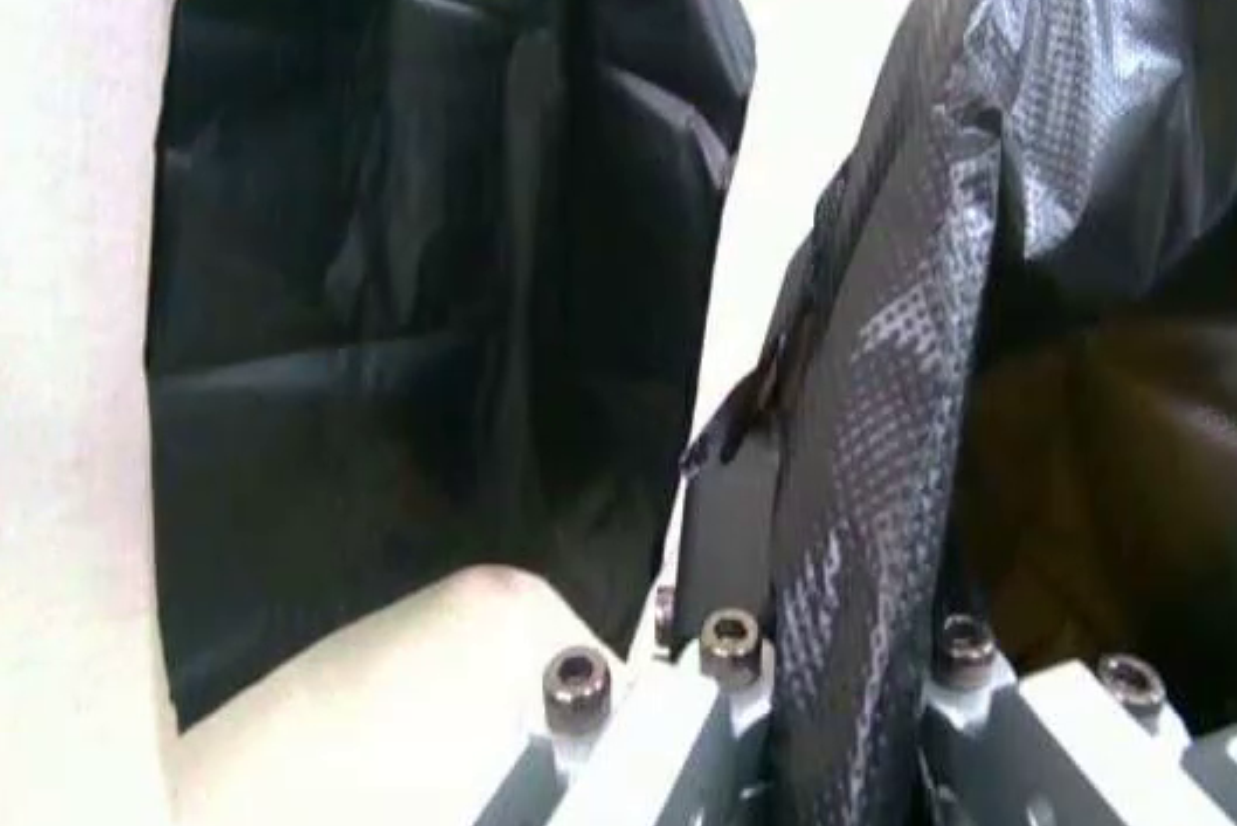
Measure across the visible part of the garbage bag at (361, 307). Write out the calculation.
True size ~ 21.9 cm
Opposite edges: (150, 307), (705, 307)
Size in pixels = 705 - 150 = 555 px
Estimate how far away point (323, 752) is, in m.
0.431
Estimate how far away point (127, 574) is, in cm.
34.4
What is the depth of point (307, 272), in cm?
31.5
